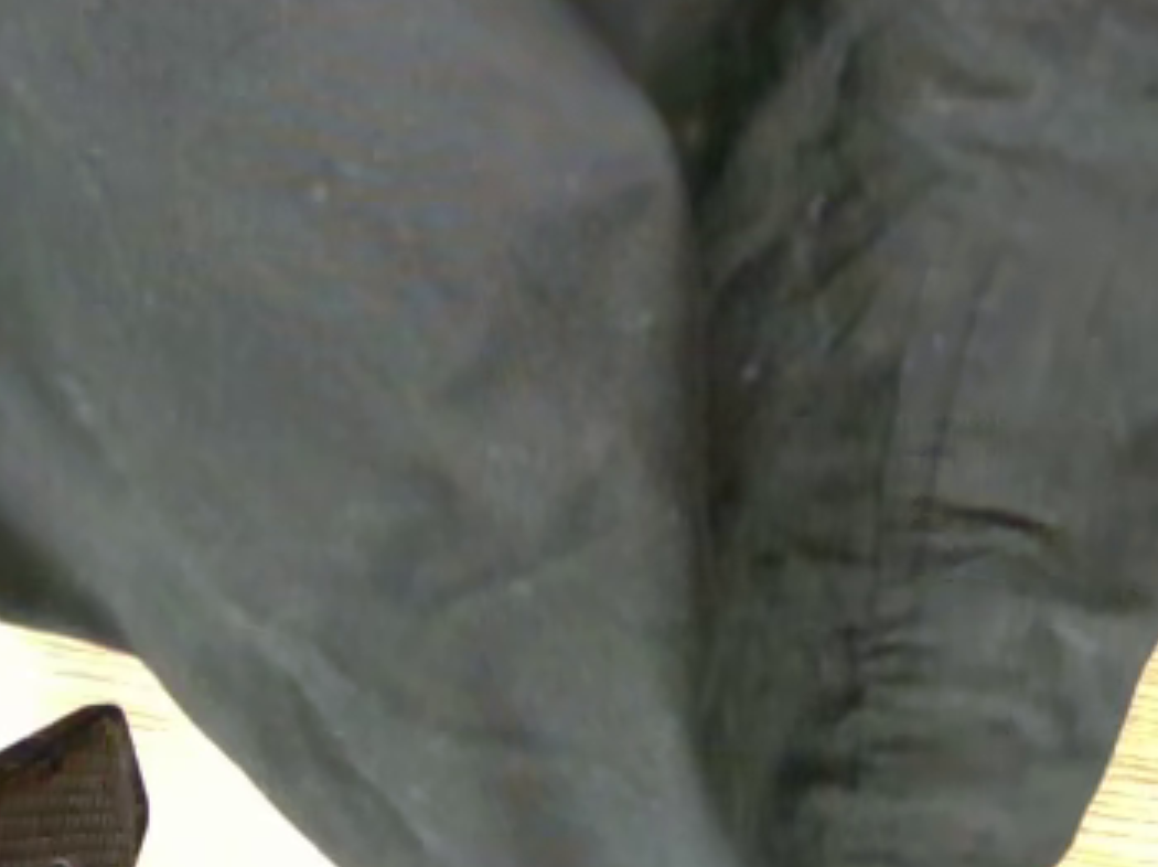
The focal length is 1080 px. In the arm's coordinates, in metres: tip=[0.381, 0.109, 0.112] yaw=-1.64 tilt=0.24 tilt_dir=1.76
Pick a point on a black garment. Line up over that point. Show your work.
Black garment: at (802, 206)
Where the gripper would land: (824, 277)
Error right in the image ≈ -0.005 m
Error up in the image ≈ 0.013 m
Image right, in the arm's axes = (cos(yaw), sin(yaw)) = (cos(-1.64), sin(-1.64)) = (-0.069, -0.998)
Image up, in the arm's axes = (-sin(yaw), cos(yaw)) = (0.998, -0.069)
Move = error right × image right + error up × image up = -0.005 × (-0.069, -0.998) + 0.013 × (0.998, -0.069) = (0.013, 0.004) m
Target = tip + move = (0.381, 0.109) + (0.013, 0.004) = (0.394, 0.113) m
Length of the move = √(0.013² + 0.004²) = 0.014 m
Lined up already (within 0.02 m)? 0.014 < 0.02, so yes
